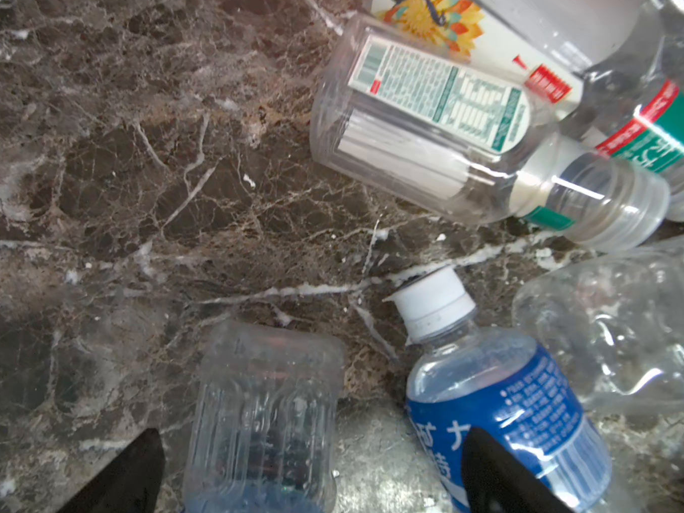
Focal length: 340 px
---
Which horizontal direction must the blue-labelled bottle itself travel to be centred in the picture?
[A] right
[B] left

B

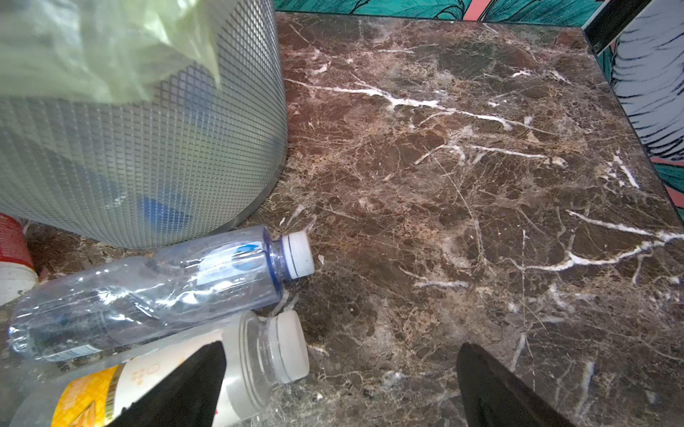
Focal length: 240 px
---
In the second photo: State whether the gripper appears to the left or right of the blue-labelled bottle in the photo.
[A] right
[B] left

A

